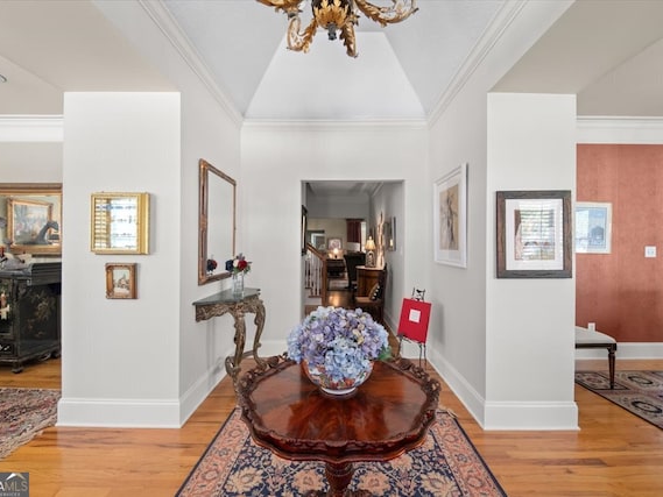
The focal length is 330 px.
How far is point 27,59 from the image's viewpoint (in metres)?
2.05

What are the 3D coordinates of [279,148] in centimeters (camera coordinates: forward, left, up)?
(408, 66, 124)

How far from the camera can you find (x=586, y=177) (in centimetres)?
406

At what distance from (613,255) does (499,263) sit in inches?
105

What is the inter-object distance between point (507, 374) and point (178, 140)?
123 inches

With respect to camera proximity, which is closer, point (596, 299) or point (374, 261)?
point (596, 299)

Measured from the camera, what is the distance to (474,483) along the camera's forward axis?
194 centimetres

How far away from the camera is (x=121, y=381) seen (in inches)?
100

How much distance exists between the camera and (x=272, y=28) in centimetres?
307

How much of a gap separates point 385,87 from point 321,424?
363 centimetres

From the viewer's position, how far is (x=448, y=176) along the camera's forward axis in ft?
10.9

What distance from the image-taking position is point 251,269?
410 centimetres

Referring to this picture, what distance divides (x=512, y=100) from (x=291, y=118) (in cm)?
240

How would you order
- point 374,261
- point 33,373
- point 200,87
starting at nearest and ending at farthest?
point 200,87 < point 33,373 < point 374,261

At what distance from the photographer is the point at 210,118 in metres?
3.11

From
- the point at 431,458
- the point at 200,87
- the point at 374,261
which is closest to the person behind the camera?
the point at 431,458

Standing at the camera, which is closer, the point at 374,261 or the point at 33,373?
the point at 33,373

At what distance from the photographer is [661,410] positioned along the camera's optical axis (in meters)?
2.85

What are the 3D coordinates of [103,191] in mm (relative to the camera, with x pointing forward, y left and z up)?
(2519, 1763, 441)

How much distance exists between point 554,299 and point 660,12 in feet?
5.92

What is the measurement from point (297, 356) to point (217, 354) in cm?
227

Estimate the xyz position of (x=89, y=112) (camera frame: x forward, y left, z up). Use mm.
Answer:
(2521, 1873, 1053)

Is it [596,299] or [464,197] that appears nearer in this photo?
[464,197]
